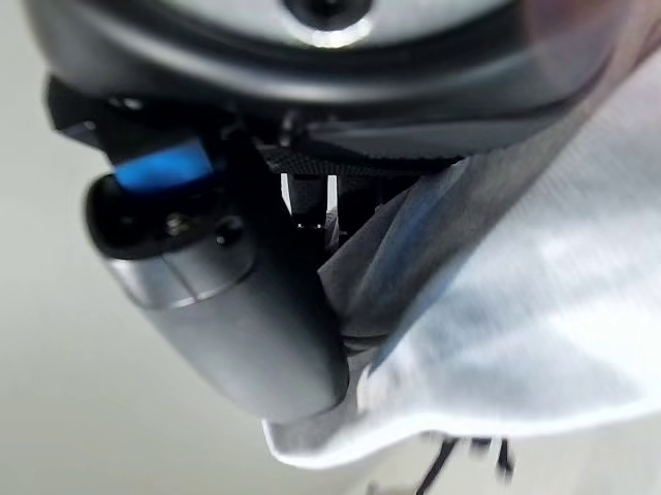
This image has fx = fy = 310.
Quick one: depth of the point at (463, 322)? 8.5 centimeters
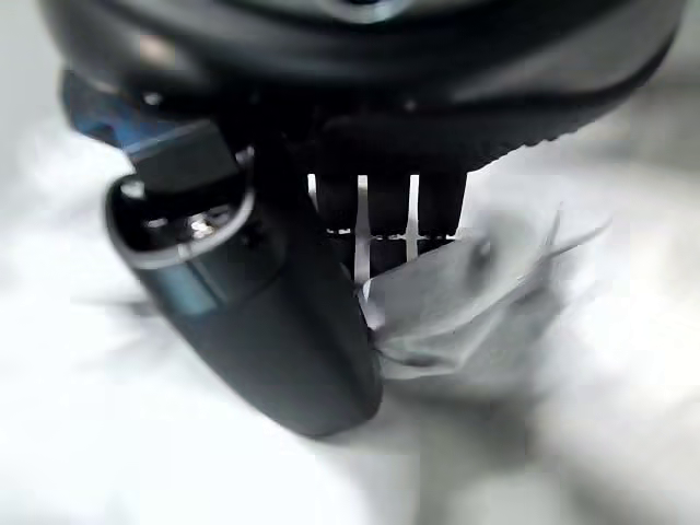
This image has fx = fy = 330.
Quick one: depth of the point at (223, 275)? 6.0 centimeters
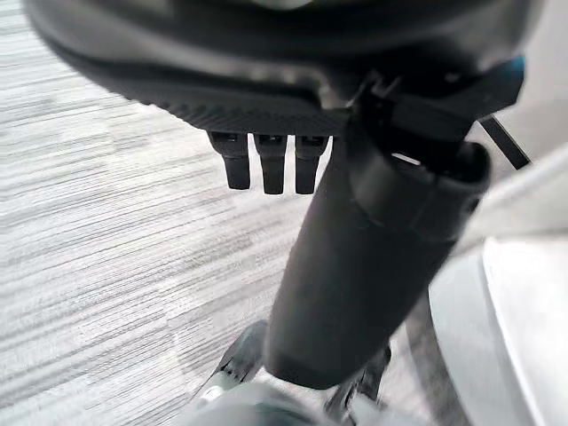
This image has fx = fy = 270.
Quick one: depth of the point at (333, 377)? 10.2 centimeters
